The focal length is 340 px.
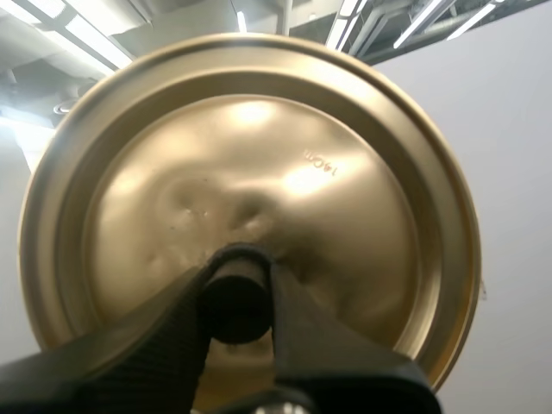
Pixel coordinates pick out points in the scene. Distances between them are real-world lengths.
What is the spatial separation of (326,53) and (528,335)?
19.13 inches

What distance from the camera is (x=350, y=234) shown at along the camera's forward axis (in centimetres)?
13.5

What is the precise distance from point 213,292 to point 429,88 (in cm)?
38.6

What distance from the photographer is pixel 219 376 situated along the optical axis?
14.0cm

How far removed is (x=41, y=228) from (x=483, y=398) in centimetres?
52.8

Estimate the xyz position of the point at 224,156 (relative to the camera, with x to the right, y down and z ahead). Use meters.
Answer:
(-0.023, -0.020, 0.134)

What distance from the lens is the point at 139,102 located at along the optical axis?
12.5 cm

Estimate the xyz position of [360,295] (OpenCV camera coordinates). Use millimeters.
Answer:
(32, 36, 136)

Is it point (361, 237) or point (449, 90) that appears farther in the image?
point (449, 90)

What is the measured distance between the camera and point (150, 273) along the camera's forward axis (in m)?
0.143

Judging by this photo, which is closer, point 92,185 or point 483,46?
point 92,185

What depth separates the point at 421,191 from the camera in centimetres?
12.7

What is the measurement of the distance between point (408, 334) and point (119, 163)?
13.7 cm

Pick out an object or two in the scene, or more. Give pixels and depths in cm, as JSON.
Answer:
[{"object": "black knob", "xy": [235, 302], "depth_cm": 10.7}, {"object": "lid", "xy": [259, 156], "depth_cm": 13.4}]

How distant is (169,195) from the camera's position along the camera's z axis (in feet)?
0.449

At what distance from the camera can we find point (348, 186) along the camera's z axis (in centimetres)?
13.4

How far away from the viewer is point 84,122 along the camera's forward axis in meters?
0.125
